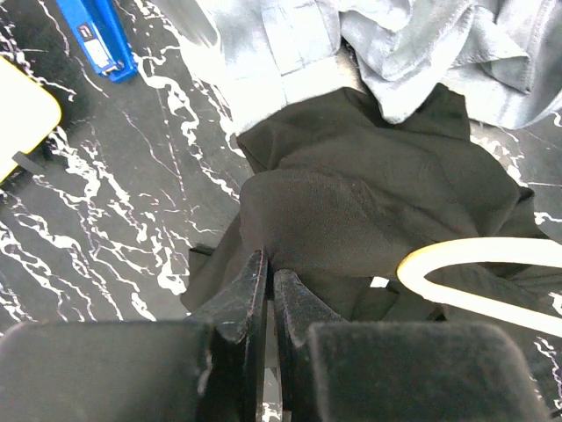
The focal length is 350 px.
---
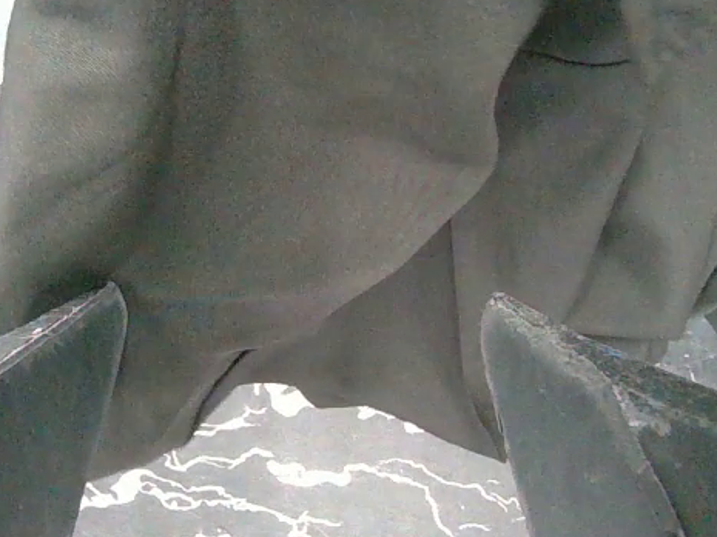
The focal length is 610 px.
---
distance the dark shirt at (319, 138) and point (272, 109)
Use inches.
0.5 inches
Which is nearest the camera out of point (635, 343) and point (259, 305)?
point (259, 305)
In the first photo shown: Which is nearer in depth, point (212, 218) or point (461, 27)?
point (461, 27)
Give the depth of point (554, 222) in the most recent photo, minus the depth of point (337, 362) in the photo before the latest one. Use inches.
8.3 inches
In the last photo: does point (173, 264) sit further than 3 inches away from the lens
yep
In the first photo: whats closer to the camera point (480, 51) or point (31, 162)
point (480, 51)
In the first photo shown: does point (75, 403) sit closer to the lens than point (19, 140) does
yep
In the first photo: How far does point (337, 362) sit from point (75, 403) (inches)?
0.9 inches
